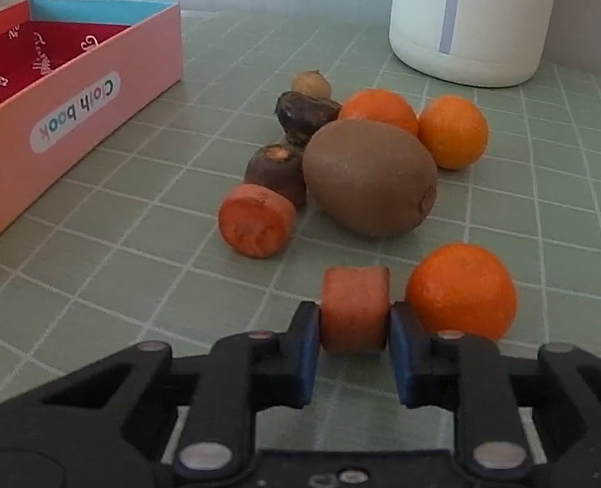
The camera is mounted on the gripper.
(1) i need the depth for the spot at (273, 353)
(in mm) Leave out the unit.
Solution: 101
(2) I want to know how far the spot at (154, 438) is from the camera. (in mm) Leave out the unit.
Solution: 80
(3) Is the spot at (498, 206) less than 100 millimeters from the camera?
Solution: no
(4) What is the true 3D distance from the spot at (498, 206) to the spot at (273, 353)? (in mm) Leave out the unit.
Solution: 174
(5) How much distance separates the camera from the spot at (153, 188)? (in mm) Leave out the unit.
Solution: 243
